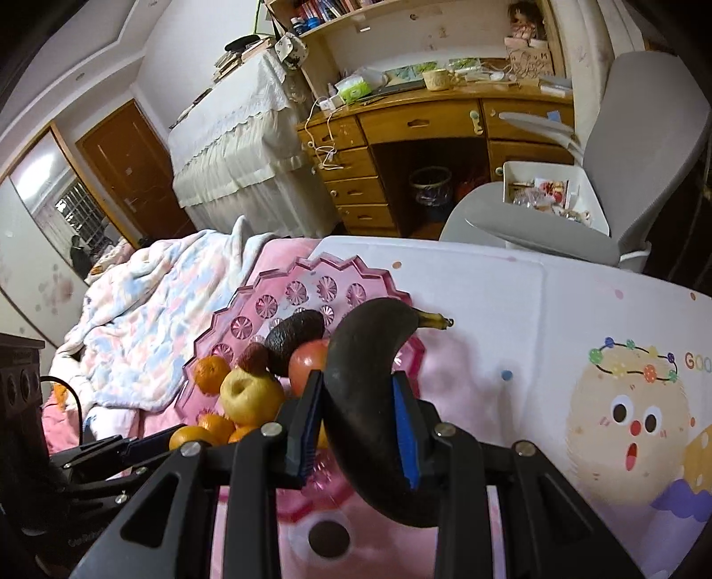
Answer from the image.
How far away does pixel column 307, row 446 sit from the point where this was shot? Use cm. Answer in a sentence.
Relative to the camera, pixel column 307, row 446 sits at a depth of 7.8 centimeters.

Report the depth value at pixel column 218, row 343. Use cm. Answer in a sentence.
From the lens, pixel column 218, row 343 is about 31.1 centimeters away.

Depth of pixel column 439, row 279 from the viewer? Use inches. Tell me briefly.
The depth of pixel column 439, row 279 is 12.5 inches.

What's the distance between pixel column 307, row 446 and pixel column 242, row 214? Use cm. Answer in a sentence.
The vector from pixel column 307, row 446 to pixel column 242, row 214 has a length of 181.5 centimeters.

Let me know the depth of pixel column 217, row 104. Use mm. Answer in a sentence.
From where the picture was taken, pixel column 217, row 104 is about 1181 millimeters away.

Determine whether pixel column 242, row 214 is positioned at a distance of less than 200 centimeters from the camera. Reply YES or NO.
YES

